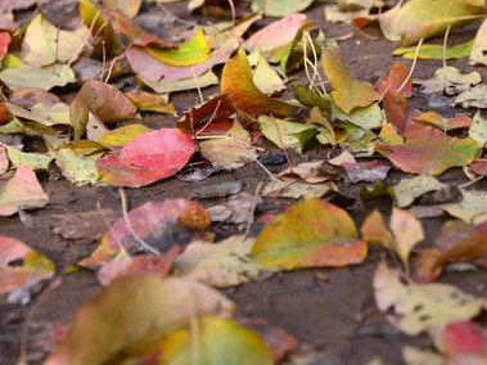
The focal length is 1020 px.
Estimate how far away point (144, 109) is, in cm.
70.9
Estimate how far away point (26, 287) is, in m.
0.54
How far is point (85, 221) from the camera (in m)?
0.58
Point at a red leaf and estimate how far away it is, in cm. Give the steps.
Position in the image: (147, 158)
Edge pixels: (100, 176), (193, 143)
Size in the image = sqrt((193 - 100)**2 + (176 - 143)**2) = 99 px
Physical size ~ 6.0 cm
Distance = focal length * physical size / size in the image = 1020 * 6.0 / 99 = 61.8 cm
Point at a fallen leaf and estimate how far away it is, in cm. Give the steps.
Position in the image: (152, 230)
Edge pixels: (80, 261), (206, 211)
Size in the image = sqrt((206 - 80)**2 + (261 - 211)**2) = 136 px
Physical size ~ 7.5 cm
Distance = focal length * physical size / size in the image = 1020 * 7.5 / 136 = 56.2 cm
